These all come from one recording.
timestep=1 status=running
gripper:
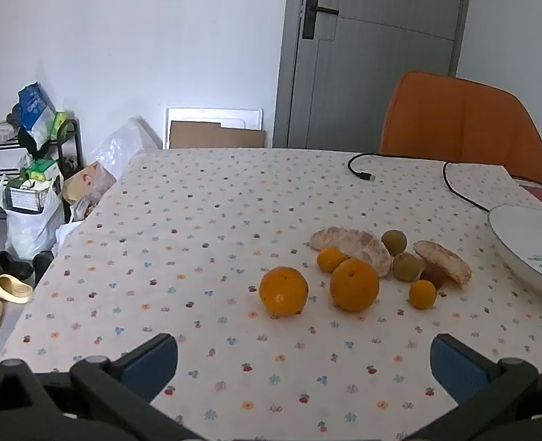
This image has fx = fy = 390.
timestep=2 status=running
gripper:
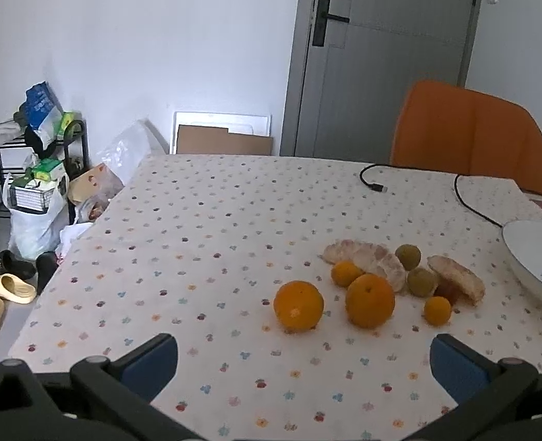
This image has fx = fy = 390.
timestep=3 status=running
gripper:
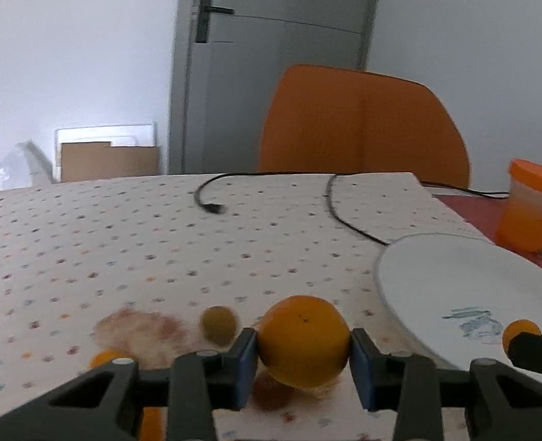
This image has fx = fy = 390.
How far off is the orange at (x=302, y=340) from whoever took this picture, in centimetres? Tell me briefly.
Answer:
Roughly 13.1 cm from the viewpoint.
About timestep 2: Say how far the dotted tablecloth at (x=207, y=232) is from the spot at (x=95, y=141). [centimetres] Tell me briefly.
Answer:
Around 166.4 cm, point to point.
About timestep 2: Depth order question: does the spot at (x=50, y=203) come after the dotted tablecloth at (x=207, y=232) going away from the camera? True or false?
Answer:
true
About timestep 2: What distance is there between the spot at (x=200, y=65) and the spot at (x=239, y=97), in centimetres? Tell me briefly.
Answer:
Around 24.0 cm, point to point.
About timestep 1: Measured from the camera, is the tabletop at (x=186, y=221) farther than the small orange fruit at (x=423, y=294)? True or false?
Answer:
true
